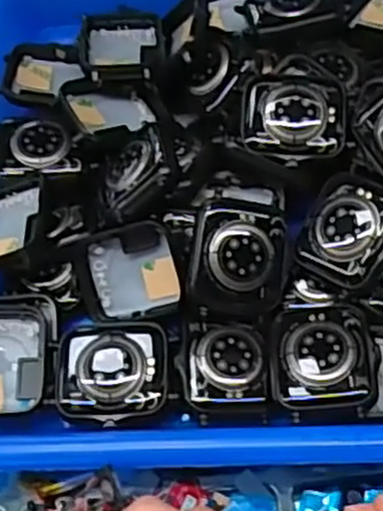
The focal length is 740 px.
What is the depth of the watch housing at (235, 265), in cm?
27.6
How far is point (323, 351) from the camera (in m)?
0.26
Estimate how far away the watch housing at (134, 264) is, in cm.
28.8
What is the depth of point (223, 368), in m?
0.27
